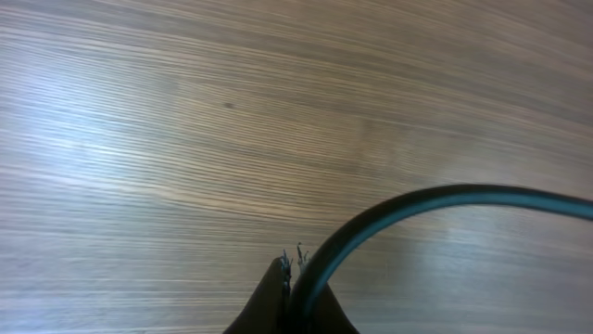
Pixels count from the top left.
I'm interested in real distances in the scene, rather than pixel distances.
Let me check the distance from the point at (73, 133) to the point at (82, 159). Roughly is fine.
Around 2 centimeters.
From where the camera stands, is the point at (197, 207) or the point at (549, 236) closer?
The point at (197, 207) is in front.
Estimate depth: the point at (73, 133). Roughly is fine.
It's about 22 centimeters away.
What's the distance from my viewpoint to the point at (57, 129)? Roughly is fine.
It's about 22 centimeters away.
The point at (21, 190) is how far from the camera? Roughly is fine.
It's about 21 centimeters away.
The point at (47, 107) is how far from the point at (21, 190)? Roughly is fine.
Somewhere around 6 centimeters.
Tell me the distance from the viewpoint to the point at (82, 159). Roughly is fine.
It's 22 centimeters away.
